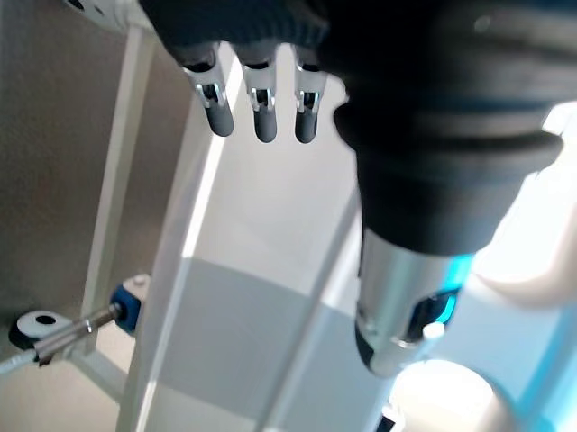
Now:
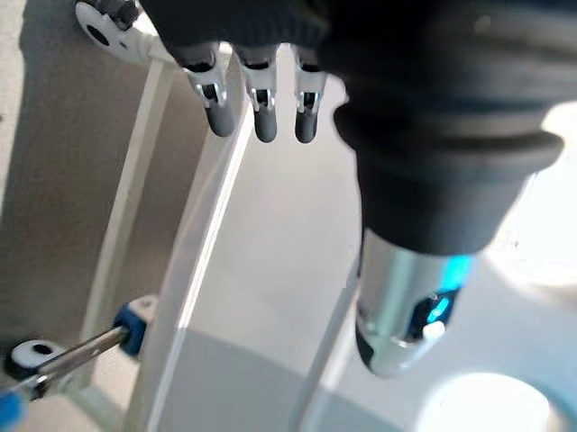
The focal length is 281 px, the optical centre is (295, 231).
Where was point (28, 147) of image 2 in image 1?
[10, 122]
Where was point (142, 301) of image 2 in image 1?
[136, 280]
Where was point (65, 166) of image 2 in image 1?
[50, 140]
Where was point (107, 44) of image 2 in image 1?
[82, 8]
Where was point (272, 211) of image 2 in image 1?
[250, 205]
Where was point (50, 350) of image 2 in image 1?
[52, 320]
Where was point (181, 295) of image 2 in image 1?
[168, 281]
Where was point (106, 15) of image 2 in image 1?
out of view
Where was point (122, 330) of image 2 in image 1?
[118, 308]
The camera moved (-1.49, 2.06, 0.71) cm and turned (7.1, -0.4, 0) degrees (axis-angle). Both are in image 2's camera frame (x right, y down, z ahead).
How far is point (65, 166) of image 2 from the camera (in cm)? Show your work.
Match in image 1: (50, 140)
Lens distortion: small
Without the rotation = (50, 140) rotated by (-7.1, 0.4, 0) degrees = (61, 178)
Parallax in y = 178 − 166 = 12 px
Pixels from centre = 178 − 231 = -53 px
Depth = (focal length × move down − pixels from centre × move ahead) / parallax = (281 × 2.06 − (-53) × 0.71) / 12 = (578.86 − (-37.63)) / 12 = 616.49 / 12 = 51.4 cm
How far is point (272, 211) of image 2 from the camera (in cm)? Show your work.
Match in image 1: (250, 205)
Lens distortion: small
Without the rotation = (250, 205) rotated by (-7.1, 0.4, 0) degrees = (252, 240)
Parallax in y = 240 − 211 = 29 px
Pixels from centre = 240 − 231 = 9 px
Depth = (focal length × move down − pixels from centre × move ahead) / parallax = (281 × 2.06 − 9 × 0.71) / 29 = (578.86 − 6.39) / 29 = 572.47 / 29 = 19.7 cm
